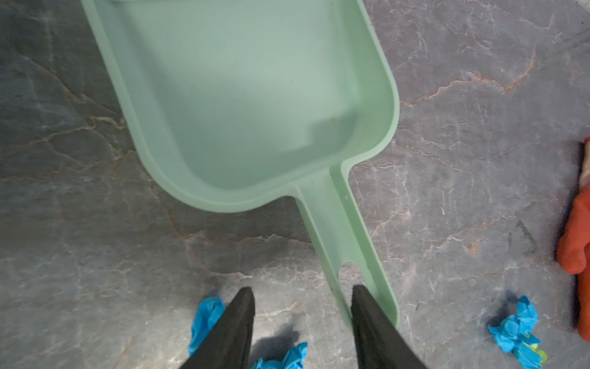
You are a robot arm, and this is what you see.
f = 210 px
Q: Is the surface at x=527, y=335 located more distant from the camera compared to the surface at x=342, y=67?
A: yep
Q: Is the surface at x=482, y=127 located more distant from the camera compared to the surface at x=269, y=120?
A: yep
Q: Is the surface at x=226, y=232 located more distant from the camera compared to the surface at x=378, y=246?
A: nope
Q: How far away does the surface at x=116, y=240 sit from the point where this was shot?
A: 10.3cm
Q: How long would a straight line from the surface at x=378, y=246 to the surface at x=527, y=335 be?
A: 17.4cm
